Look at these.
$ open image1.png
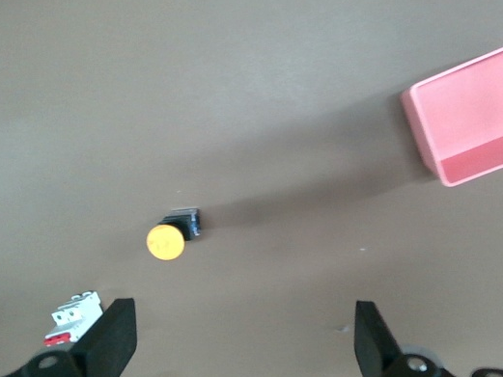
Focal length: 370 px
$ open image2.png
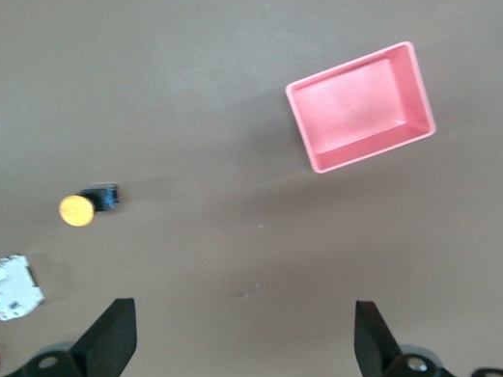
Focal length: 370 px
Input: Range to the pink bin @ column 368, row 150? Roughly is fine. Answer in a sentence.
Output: The pink bin @ column 368, row 150 sits about 0.44 m away.
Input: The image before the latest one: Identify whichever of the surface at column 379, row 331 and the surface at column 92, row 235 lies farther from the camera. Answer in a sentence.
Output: The surface at column 92, row 235 is further.
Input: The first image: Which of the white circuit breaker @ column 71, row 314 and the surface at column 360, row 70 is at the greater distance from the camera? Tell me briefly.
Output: The white circuit breaker @ column 71, row 314, by depth.
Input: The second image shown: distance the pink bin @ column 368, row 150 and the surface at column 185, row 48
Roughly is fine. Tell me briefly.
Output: Roughly 0.26 m in a straight line.
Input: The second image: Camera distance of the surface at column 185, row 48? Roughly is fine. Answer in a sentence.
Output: Its depth is about 0.48 m.
